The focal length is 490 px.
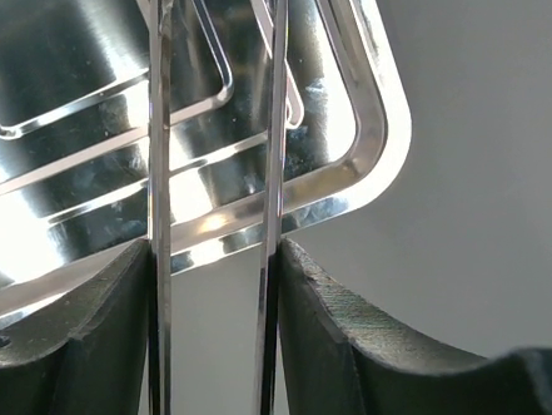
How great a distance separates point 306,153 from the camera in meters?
0.22

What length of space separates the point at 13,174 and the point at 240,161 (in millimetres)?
106

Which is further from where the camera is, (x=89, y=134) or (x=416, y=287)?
(x=416, y=287)

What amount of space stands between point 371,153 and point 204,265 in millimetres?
93

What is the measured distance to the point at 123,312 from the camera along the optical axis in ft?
0.30

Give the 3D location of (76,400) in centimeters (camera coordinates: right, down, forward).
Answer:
(-2.5, 2.4, 6.1)

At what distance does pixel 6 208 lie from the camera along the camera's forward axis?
22.0 cm

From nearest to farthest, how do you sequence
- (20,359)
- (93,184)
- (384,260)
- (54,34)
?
1. (20,359)
2. (54,34)
3. (93,184)
4. (384,260)

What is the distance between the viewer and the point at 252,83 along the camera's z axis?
21.0 centimetres

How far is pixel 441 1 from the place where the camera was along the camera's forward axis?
20.5cm

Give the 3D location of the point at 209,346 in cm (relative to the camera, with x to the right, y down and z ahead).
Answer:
(-3.4, 7.0, 25.1)

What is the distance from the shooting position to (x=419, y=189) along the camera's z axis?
23.1 cm

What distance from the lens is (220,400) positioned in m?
0.26

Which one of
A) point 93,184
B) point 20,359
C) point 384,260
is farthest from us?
point 384,260

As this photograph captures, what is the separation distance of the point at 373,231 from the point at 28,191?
0.535 feet

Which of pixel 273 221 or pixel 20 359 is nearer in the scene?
pixel 20 359

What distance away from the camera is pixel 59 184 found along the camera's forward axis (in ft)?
0.72

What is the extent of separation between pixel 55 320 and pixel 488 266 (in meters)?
0.21

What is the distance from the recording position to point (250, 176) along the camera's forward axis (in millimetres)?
223

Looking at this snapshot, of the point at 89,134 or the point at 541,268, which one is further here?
the point at 541,268

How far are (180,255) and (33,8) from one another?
0.413 ft

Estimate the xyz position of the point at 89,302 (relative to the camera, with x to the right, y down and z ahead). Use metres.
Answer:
(-0.036, 0.018, 0.091)

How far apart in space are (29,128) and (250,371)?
0.16 meters
